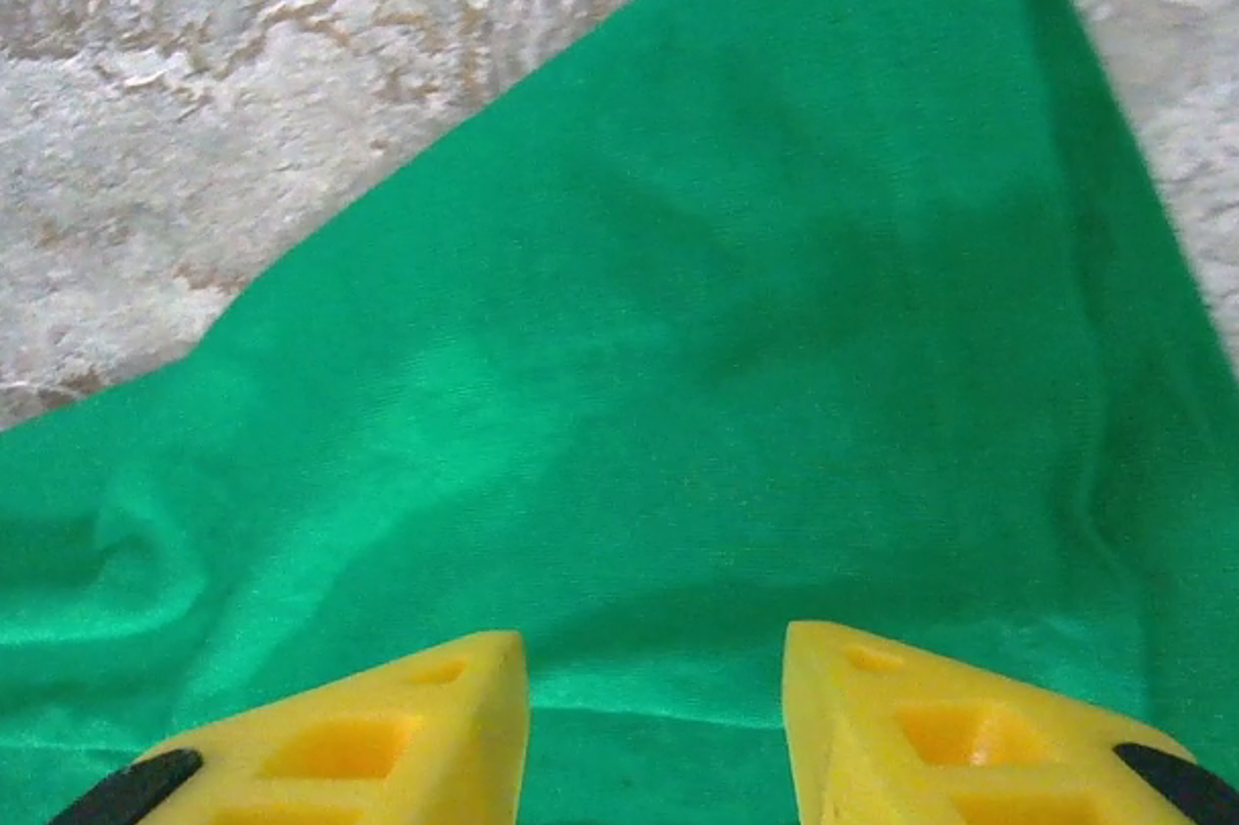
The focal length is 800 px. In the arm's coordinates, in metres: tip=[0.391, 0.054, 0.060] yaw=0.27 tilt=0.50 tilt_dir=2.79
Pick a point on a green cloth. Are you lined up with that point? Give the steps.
Green cloth: pixel (791, 310)
Spot straight below the gripper: (743, 556)
Error right in the picture ≈ 0.008 m
Error up in the picture ≈ 0.038 m
Picture right, in the arm's axes = (cos(yaw), sin(yaw)) = (cos(0.27), sin(0.27)) = (0.964, 0.267)
Picture up, in the arm's axes = (-sin(yaw), cos(yaw)) = (-0.267, 0.964)
Move = error right * picture right + error up * picture up = 0.008 * (0.964, 0.267) + 0.038 * (-0.267, 0.964) = (-0.002, 0.039) m
New position = tip + move = (0.391, 0.054) + (-0.002, 0.039) = (0.389, 0.093) m
Distance to move = sqrt((-0.002)^2 + 0.039^2) = 0.039 m
Lined up (within 0.02 m)? 0.039 >= 0.02, so no
